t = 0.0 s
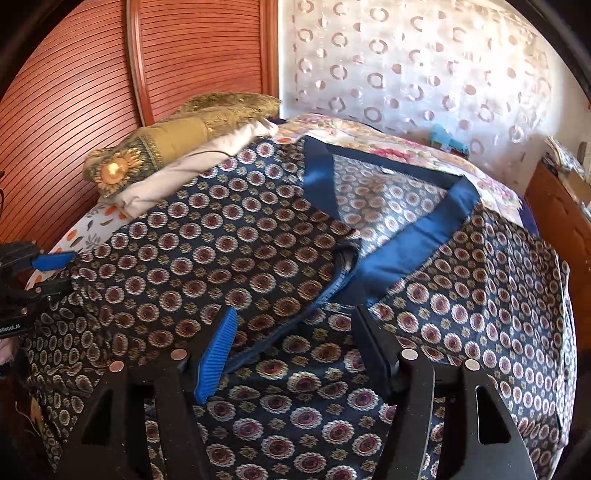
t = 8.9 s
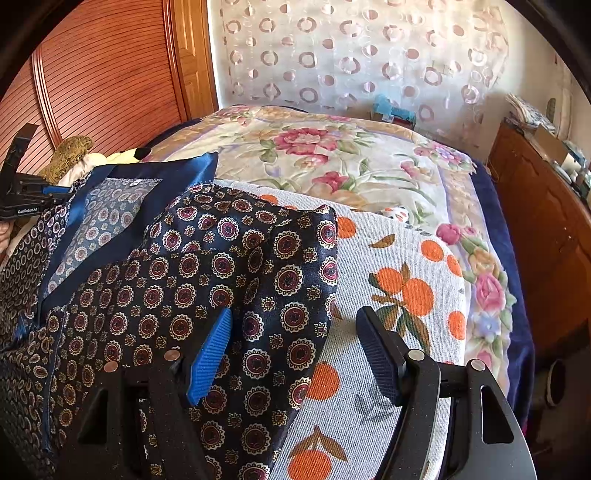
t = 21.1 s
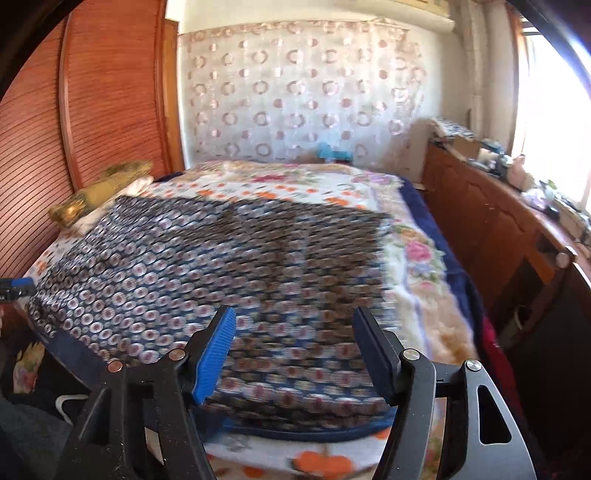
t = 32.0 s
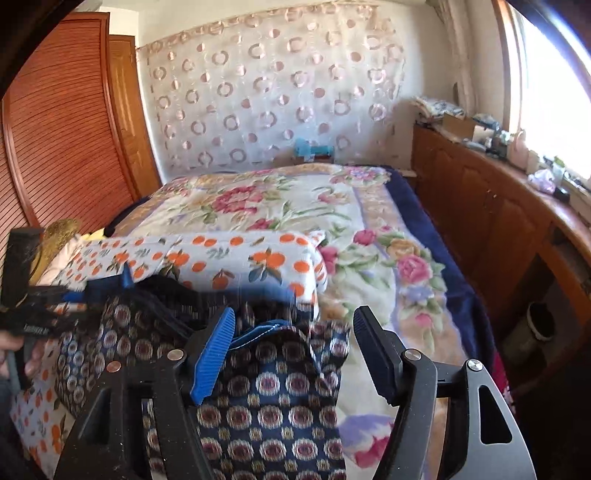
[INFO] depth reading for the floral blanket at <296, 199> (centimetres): 96.6
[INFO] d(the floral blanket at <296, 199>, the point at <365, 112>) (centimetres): 116.7
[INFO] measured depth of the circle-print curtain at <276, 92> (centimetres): 150.3
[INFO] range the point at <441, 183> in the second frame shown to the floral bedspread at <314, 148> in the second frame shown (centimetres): 47.1
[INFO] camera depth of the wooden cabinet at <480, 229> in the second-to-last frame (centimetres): 98.6
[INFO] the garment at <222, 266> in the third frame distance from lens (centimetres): 24.1
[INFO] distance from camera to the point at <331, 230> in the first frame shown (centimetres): 21.1
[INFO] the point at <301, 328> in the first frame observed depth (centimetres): 15.0
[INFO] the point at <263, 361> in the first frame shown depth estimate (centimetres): 13.4
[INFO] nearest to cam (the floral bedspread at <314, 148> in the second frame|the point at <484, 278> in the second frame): point at <484, 278> in the second frame
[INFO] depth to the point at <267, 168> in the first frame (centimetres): 25.8
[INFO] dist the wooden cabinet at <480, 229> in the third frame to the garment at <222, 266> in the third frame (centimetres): 137.3
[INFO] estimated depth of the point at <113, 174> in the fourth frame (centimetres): 92.5
